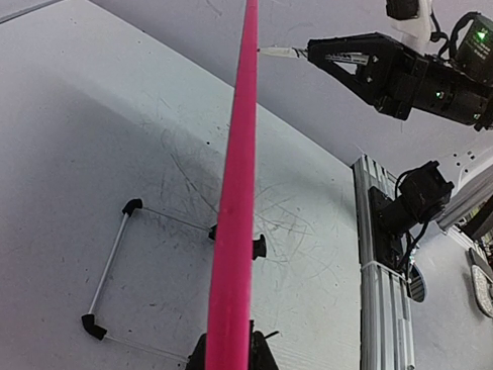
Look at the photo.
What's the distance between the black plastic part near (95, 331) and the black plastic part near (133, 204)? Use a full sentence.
The straight-line distance between the black plastic part near (95, 331) and the black plastic part near (133, 204) is 5.8 inches.
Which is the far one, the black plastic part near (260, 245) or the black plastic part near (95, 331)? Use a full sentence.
Between the black plastic part near (260, 245) and the black plastic part near (95, 331), the object deeper in the scene is the black plastic part near (260, 245).
